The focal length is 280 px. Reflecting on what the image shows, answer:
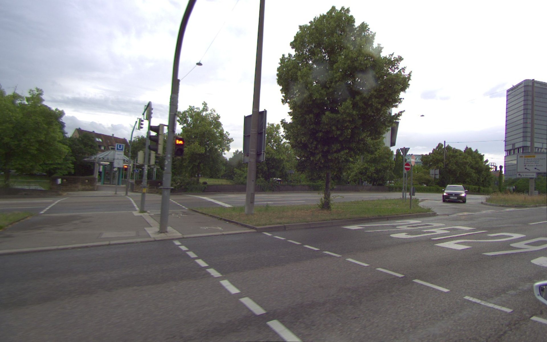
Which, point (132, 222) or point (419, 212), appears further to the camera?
point (419, 212)

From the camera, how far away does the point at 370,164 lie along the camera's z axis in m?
44.7

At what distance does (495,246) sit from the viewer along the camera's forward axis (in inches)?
260

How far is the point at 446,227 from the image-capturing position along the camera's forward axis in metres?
9.51

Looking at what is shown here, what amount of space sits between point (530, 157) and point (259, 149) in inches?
1203

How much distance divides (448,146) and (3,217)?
75022 millimetres

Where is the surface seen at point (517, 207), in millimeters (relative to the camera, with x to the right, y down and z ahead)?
(15351, 2073, 17824)

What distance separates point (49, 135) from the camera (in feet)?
79.6

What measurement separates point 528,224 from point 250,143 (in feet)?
35.9

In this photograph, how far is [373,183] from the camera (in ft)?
147

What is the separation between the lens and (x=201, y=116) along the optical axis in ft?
96.2

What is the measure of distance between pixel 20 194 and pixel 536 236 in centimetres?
3152

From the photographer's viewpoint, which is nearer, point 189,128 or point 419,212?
point 419,212

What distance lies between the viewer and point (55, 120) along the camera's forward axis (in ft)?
77.3

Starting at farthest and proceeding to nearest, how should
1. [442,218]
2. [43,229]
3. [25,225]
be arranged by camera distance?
1. [442,218]
2. [25,225]
3. [43,229]

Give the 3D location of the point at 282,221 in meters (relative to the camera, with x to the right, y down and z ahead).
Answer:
(0.22, 1.59, 9.49)

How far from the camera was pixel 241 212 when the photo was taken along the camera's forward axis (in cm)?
1270

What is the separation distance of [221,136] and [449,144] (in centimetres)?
5773

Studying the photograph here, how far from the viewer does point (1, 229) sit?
836cm

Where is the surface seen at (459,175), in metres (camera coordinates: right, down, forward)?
(46.01, 0.66, 70.05)

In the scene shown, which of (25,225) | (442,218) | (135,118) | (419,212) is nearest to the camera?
(25,225)

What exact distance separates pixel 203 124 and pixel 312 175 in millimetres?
18618

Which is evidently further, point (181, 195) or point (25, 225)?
point (181, 195)
